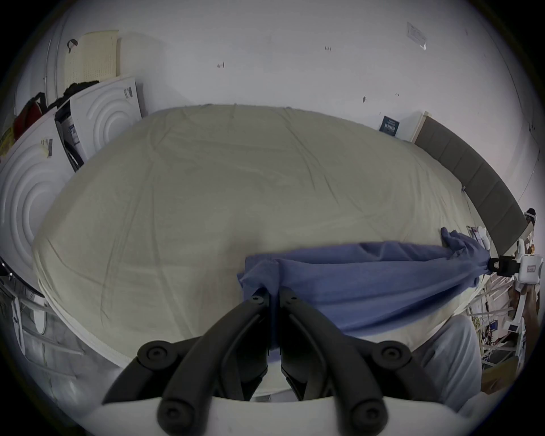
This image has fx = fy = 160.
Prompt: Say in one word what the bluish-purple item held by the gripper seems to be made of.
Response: Fabric

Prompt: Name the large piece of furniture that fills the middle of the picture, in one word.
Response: Bed

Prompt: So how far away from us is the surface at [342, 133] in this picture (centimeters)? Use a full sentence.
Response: Measured from the camera, the surface at [342, 133] is 58.9 cm away.

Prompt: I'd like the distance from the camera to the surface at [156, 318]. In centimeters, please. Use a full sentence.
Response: Measured from the camera, the surface at [156, 318] is 13.4 cm away.

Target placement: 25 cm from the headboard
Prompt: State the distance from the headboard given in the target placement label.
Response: 25 cm

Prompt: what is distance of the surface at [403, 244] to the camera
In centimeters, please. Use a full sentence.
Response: Looking through the camera, the surface at [403, 244] is about 23.1 cm away.

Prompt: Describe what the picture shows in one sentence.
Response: A black gripper holds one end of a bluish-purple cloth stretched over a bed with a plain pale cover, in a room with white walls.

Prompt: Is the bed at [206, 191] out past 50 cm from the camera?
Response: No

